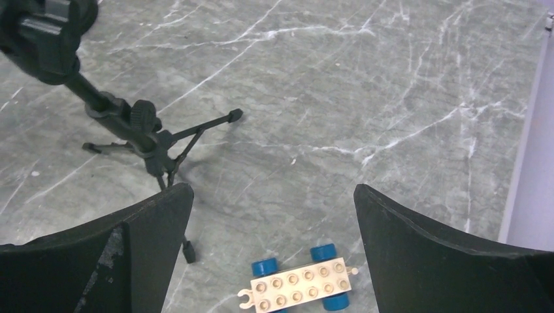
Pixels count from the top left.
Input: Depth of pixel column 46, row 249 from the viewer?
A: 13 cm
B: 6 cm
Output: B
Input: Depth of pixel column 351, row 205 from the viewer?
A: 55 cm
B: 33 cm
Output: B
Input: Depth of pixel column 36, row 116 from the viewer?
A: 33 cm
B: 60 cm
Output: A
